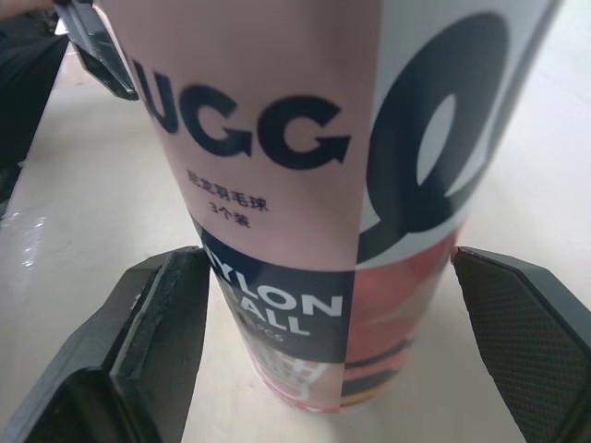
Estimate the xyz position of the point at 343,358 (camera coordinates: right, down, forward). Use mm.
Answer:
(11, 31, 83)

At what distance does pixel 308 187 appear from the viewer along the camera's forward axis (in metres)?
0.053

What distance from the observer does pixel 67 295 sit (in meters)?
0.161

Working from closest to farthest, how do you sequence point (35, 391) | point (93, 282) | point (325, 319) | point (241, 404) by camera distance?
point (35, 391) < point (325, 319) < point (241, 404) < point (93, 282)

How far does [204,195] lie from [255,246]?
0.012 meters

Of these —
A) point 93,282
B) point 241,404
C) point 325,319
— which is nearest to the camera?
point 325,319

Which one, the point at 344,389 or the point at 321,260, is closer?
the point at 321,260

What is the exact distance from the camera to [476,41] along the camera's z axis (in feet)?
0.141

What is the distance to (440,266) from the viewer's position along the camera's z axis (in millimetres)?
76

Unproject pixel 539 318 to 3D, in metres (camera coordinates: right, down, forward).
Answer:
(0.044, 0.017, 0.065)

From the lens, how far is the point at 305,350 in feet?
0.266

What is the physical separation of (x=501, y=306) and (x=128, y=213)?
0.592ft

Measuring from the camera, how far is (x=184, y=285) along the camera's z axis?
73 mm

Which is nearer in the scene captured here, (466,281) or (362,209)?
(362,209)

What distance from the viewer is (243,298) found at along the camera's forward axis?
7.7cm

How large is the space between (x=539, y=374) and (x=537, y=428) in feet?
0.034

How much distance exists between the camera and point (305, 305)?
0.230 ft

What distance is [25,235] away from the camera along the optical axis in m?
0.189

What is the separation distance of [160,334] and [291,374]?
4.3 cm

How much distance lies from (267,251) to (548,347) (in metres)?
0.052

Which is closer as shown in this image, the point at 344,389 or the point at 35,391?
the point at 35,391

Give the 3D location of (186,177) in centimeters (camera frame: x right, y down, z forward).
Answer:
(-1.9, -0.8, 6.2)

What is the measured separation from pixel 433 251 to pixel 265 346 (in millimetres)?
45
